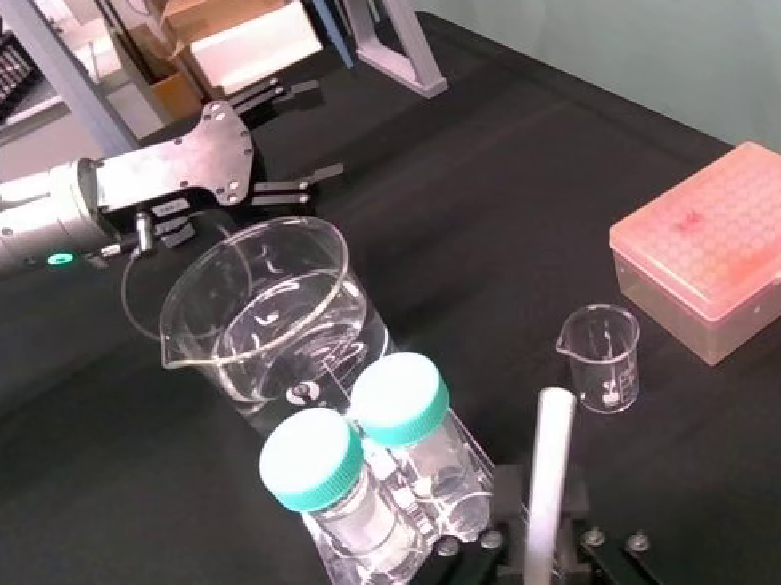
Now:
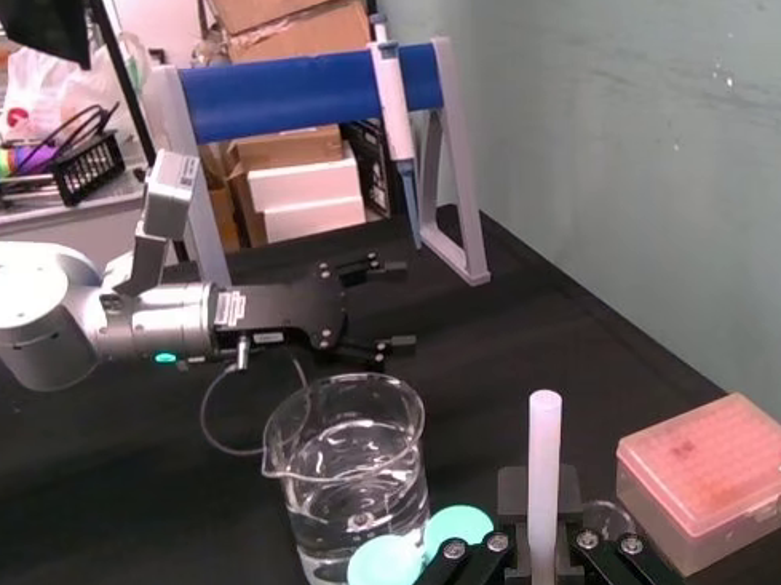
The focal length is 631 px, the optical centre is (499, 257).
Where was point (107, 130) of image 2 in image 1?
[5, 30]
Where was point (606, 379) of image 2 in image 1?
[593, 165]
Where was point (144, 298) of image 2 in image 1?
[2, 195]
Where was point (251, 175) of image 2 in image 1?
[194, 46]
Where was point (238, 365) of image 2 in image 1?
[141, 246]
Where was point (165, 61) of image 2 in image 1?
out of view
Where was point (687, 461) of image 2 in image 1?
[695, 235]
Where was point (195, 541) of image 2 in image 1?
[164, 442]
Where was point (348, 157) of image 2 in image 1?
[292, 1]
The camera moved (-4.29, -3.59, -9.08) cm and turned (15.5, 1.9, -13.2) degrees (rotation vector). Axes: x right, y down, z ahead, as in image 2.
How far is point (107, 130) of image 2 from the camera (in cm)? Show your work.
Match in image 1: (5, 30)
Lens distortion: small
Without the rotation = (5, 30) rotated by (-15.5, -1.9, 13.2) degrees = (55, 104)
Disparity in x = 55 - 107 = -52 px
Pixels from centre = 55 - 499 = -444 px
Depth = (focal length * move right - pixels from centre * move ahead) / disparity = (631 * (-4.29) - (-444) * (-9.08)) / (-52) = (-2706.99 - 4031.52) / (-52) = -6738.51 / (-52) = 129.6 cm
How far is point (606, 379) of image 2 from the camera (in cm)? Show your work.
Match in image 1: (593, 165)
Lens distortion: small
Without the rotation = (593, 165) rotated by (-15.5, -1.9, 13.2) degrees = (571, 357)
Disparity in x = 571 - 606 = -35 px
Pixels from centre = 571 - 499 = 72 px
Depth = (focal length * move right - pixels from centre * move ahead) / disparity = (631 * (-4.29) - 72 * (-9.08)) / (-35) = (-2706.99 - (-653.76)) / (-35) = -2053.23 / (-35) = 58.7 cm
